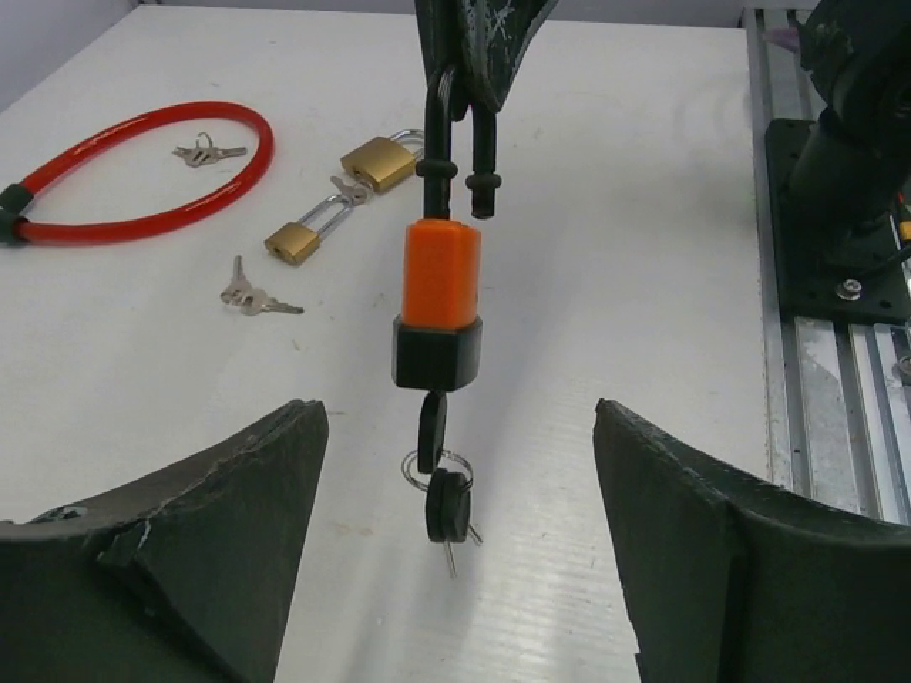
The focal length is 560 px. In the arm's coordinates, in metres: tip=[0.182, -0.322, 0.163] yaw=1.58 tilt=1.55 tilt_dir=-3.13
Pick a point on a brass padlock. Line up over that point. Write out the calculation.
Brass padlock: pixel (380, 162)
Where the gripper would land: (456, 414)
Gap right in the image ≈ -0.072 m
Gap up in the image ≈ 0.297 m
Image right, in the arm's axes = (cos(yaw), sin(yaw)) = (cos(1.58), sin(1.58)) = (-0.009, 1.000)
Image up, in the arm's axes = (-sin(yaw), cos(yaw)) = (-1.000, -0.009)
Move = gap right · image right + gap up · image up = -0.072 · (-0.009, 1.000) + 0.297 · (-1.000, -0.009) = (-0.296, -0.075) m
Target = tip + move = (0.182, -0.322) + (-0.296, -0.075) = (-0.114, -0.397) m
Distance to move = √((-0.296)² + (-0.075)²) = 0.305 m
Lined up before the move (within 0.02 m)? 0.305 ≥ 0.02, so no
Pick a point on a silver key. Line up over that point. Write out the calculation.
Silver key: pixel (238, 288)
Where the gripper would land: (456, 414)
Gap right in the image ≈ -0.163 m
Gap up in the image ≈ 0.188 m
Image right, in the arm's axes = (cos(yaw), sin(yaw)) = (cos(1.58), sin(1.58)) = (-0.009, 1.000)
Image up, in the arm's axes = (-sin(yaw), cos(yaw)) = (-1.000, -0.009)
Move = gap right · image right + gap up · image up = -0.163 · (-0.009, 1.000) + 0.188 · (-1.000, -0.009) = (-0.187, -0.165) m
Target = tip + move = (0.182, -0.322) + (-0.187, -0.165) = (-0.005, -0.487) m
Distance to move = √((-0.187)² + (-0.165)²) = 0.249 m
Lined up before the move (within 0.02 m)? 0.249 ≥ 0.02, so no
